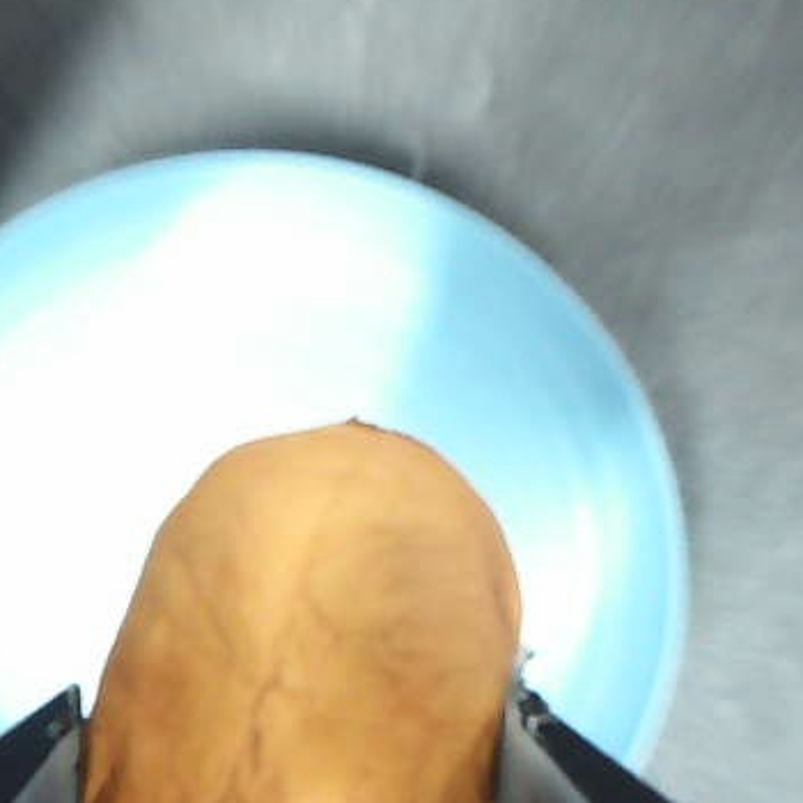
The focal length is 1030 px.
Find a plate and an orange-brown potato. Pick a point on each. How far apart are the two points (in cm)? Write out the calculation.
Plate: pixel (198, 303), depth ≈ 25.6 cm
Orange-brown potato: pixel (297, 723), depth ≈ 10.9 cm
Gap across the image ≈ 7.8 cm
Depth gap = 25.6 - 10.9 = 14.7 cm
Total distance = √(gap across the image² + depth gap²) = √(7.8² + 14.7²) = 16.6 cm
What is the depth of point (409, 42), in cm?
25.4
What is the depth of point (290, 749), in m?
0.11
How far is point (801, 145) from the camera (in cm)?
25.7
